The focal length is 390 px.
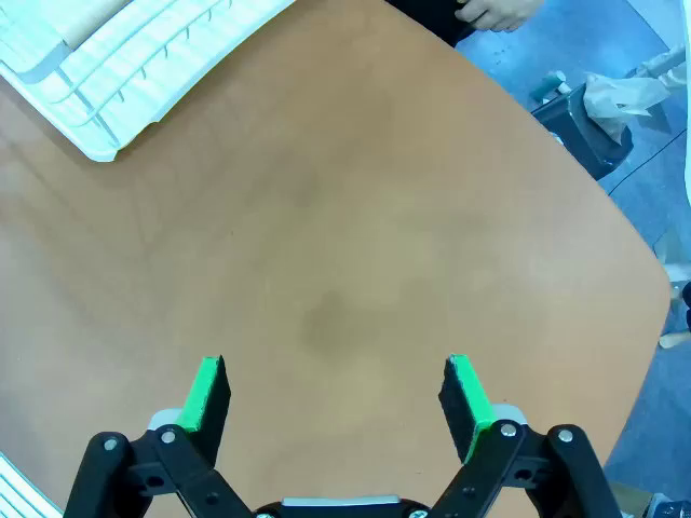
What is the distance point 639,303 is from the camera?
0.354 meters

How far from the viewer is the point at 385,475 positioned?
286 millimetres

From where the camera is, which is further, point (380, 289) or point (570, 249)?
point (570, 249)

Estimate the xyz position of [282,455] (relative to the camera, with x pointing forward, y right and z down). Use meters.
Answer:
(0.275, -0.049, 0.145)

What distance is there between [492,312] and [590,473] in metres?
0.252

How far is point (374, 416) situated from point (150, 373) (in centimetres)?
17.5

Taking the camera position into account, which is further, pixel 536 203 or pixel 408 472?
pixel 536 203

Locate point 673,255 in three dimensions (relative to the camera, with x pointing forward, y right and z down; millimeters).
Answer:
(1371, 1514, -53)

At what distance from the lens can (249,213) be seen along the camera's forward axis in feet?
0.961

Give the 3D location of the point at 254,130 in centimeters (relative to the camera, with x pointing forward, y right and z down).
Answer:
(30.1, -7.5, -11.1)

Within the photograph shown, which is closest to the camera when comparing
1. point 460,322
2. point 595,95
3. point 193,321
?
point 193,321

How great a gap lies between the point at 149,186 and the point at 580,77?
5.794 feet

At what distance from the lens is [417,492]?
28.9 centimetres

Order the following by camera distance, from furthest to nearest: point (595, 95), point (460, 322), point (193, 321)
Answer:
point (595, 95), point (460, 322), point (193, 321)

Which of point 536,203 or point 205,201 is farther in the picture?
point 536,203

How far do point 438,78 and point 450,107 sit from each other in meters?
0.033

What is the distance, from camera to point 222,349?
10.92 inches

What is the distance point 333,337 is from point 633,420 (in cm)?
163.1

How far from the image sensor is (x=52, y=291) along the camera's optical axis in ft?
0.840

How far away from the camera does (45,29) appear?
269 millimetres

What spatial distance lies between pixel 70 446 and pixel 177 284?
0.172m

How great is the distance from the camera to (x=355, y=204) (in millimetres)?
308

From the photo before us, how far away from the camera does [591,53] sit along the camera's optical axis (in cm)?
140.6
